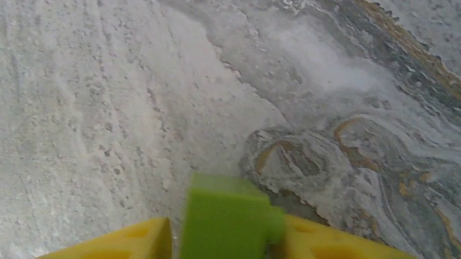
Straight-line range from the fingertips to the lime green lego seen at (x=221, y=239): 2.1 cm.
